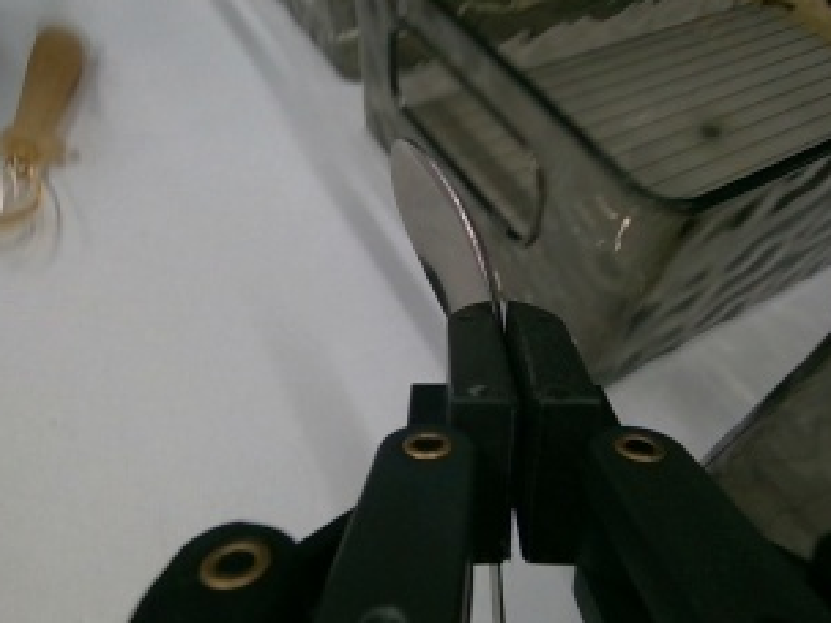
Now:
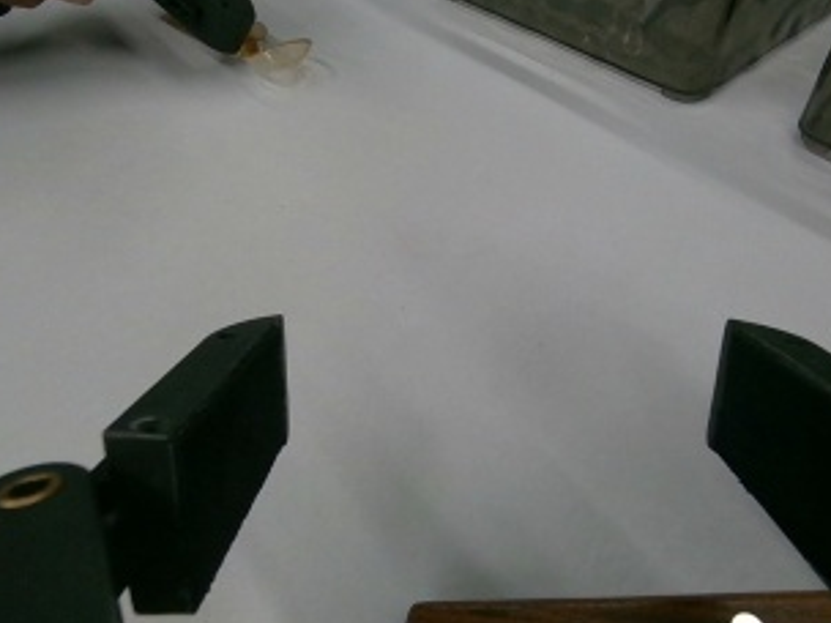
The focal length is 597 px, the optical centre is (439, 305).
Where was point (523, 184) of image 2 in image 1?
[333, 477]
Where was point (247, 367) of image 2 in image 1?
on the gripper
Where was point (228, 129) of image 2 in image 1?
[44, 276]
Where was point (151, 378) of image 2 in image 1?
out of view
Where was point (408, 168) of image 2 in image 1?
[215, 406]
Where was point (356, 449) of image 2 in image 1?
out of view
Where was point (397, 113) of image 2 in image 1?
[240, 309]
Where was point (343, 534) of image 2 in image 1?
out of view
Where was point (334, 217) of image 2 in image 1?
[98, 465]
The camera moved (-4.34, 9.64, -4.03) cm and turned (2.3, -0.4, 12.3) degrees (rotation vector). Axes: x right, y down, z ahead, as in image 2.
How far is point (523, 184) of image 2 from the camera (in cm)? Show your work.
Match in image 1: (333, 477)
Lens distortion: small
Without the rotation = (333, 477) rotated by (-2.3, 0.4, -12.3) degrees = (378, 521)
Shift in y = 521 - 184 = 337 px
Pixels from centre = 521 - 305 = 216 px
Depth = (focal length × move down - pixels from centre × move ahead) / shift = (597 × 9.64 - 216 × (-4.03)) / 337 = (5755.08 - (-870.48)) / 337 = 6625.56 / 337 = 19.7 cm
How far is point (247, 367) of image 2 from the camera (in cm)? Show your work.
Match in image 1: it moves with the camera, so can't triangulate
Estimated depth ≈ 7.9 cm
